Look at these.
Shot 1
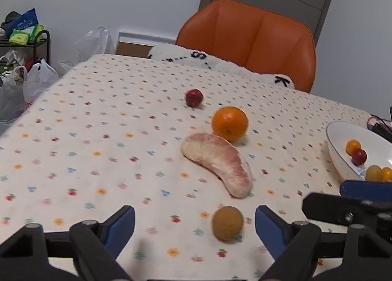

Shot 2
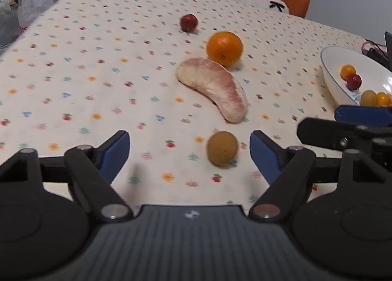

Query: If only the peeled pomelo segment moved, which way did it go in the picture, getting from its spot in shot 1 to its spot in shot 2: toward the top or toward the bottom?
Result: Toward the top.
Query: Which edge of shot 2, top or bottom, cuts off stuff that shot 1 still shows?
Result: Top.
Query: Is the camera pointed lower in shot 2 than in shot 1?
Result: Yes.
